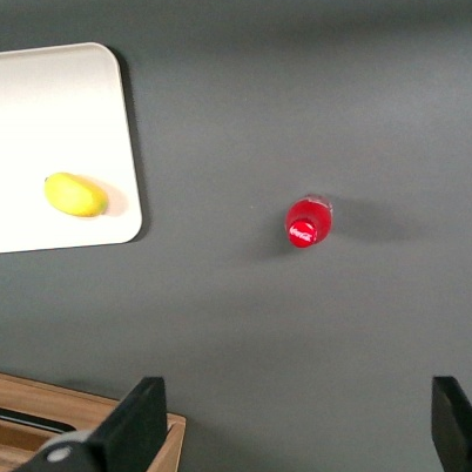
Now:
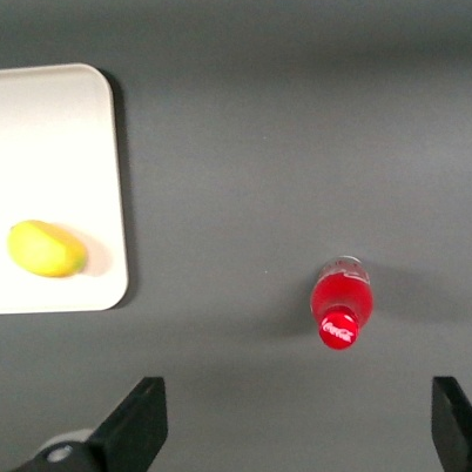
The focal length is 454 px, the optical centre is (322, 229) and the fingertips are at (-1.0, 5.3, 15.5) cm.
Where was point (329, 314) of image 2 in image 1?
[295, 223]
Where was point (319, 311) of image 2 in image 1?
[289, 223]
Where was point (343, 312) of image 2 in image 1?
[305, 222]
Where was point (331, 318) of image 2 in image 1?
[296, 226]
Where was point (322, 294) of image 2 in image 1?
[292, 213]
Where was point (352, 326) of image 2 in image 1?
[312, 231]
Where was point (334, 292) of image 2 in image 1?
[300, 211]
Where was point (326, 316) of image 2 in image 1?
[293, 224]
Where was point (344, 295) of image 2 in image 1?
[308, 212]
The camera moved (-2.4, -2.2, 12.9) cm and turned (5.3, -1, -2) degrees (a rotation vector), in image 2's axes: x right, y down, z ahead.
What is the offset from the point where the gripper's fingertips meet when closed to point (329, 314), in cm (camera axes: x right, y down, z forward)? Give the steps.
In image 1: (295, 223)
Lens distortion: small
With the camera's turn undone = (295, 223) rotated by (-5.3, 1, 2) degrees = (302, 264)
Parallax in y = 264 - 314 = -50 px
Pixels from centre = 264 - 229 = 35 px
Depth = (focal length * move down - pixels from centre * move ahead) / parallax = (454 * (-2.2) - 35 * 12.9) / (-50) = (-998.8 - 451.5) / (-50) = -1450.3 / (-50) = 29.0 cm
Right of the camera = (x - centre x) * depth / focal length = (329 - 322) * 29.0 / 454 = 0.4 cm
Down from the camera = (y - centre y) * depth / focal length = (314 - 229) * 29.0 / 454 = 5.4 cm
From the fingertips = (right, down, depth) - fingertips = (0.4, 5.4, 29.0) - (-1.0, 5.3, 15.5) = (1.4, 0.1, 13.5) cm
Between the fingers? no
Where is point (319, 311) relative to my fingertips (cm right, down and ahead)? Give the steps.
In image 1: (289, 223)
Lens distortion: small
With the camera's turn undone = (289, 223) rotated by (-5.3, 1, 2) degrees = (296, 264)
Parallax in y = 264 - 311 = -47 px
Pixels from centre = 264 - 229 = 35 px
Depth = (focal length * move down - pixels from centre * move ahead) / parallax = (454 * (-2.2) - 35 * 12.9) / (-47) = (-998.8 - 451.5) / (-47) = -1450.3 / (-47) = 30.9 cm
Right of the camera = (x - centre x) * depth / focal length = (319 - 322) * 30.9 / 454 = -0.2 cm
Down from the camera = (y - centre y) * depth / focal length = (311 - 229) * 30.9 / 454 = 5.6 cm
From the fingertips = (right, down, depth) - fingertips = (-0.2, 5.6, 30.9) - (-1.0, 5.3, 15.5) = (0.8, 0.3, 15.4) cm
Between the fingers? no
